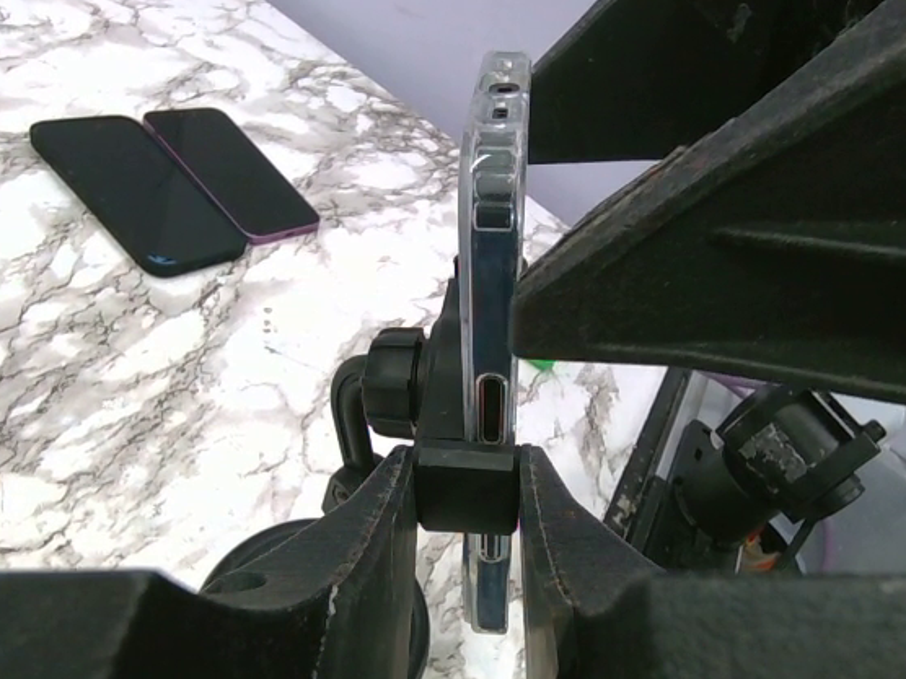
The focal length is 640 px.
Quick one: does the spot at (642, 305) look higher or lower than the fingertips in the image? higher
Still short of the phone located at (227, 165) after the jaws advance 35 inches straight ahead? no
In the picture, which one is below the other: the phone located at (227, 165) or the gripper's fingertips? the gripper's fingertips
